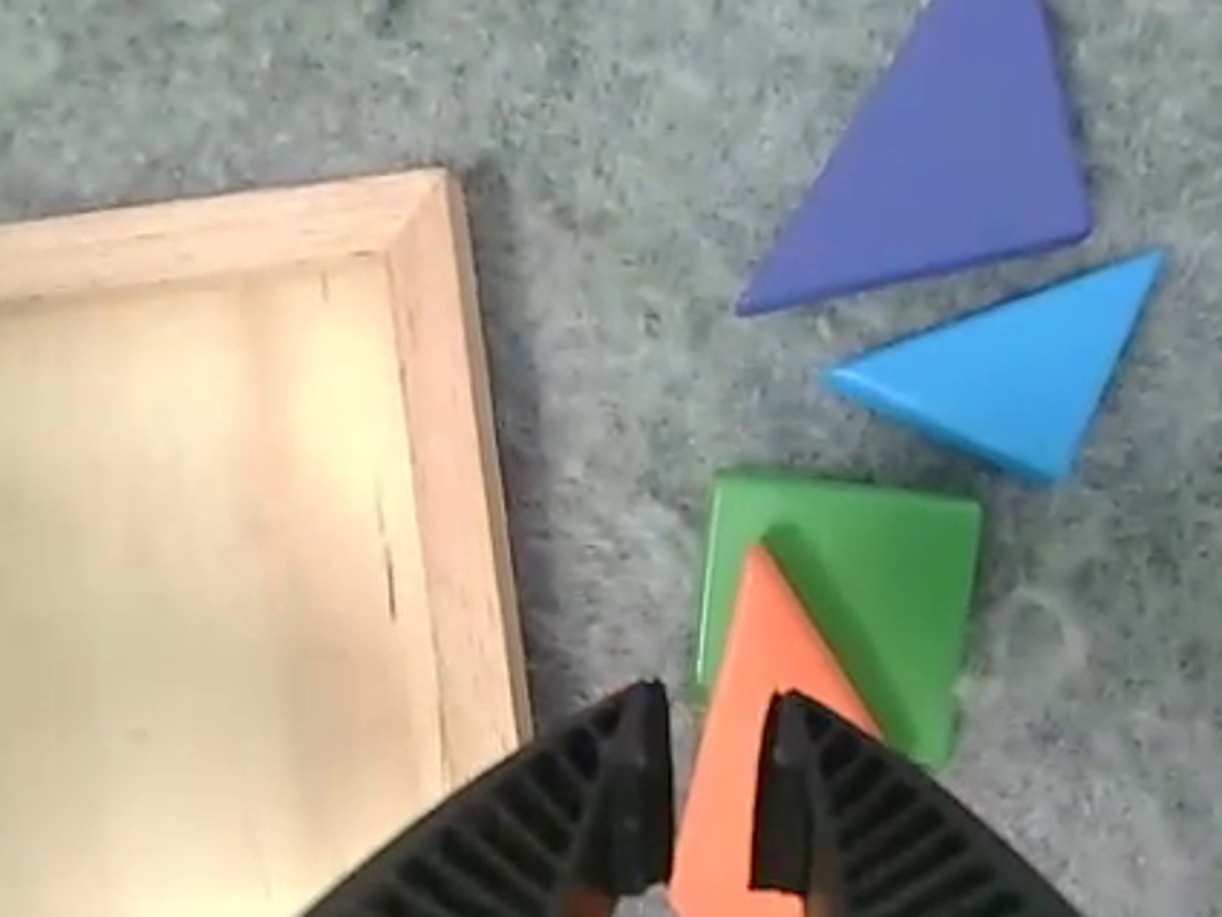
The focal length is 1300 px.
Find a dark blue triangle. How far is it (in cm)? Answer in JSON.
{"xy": [955, 174], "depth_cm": 17.5}
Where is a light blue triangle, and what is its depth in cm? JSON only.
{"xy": [1007, 379], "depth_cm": 17.4}
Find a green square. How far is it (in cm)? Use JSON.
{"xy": [877, 563], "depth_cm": 17.2}
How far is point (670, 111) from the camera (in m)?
0.183
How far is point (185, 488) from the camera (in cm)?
18.2
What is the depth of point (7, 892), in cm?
18.1
